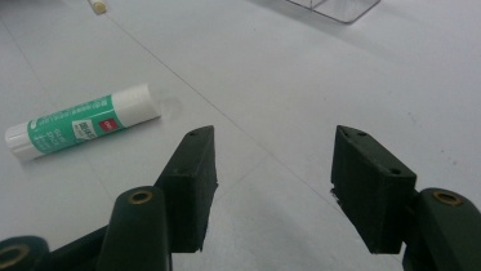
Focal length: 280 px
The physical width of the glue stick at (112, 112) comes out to 2.3 cm.
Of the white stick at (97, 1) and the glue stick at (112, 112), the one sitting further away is the white stick.
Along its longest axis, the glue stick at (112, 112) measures 9.6 cm.
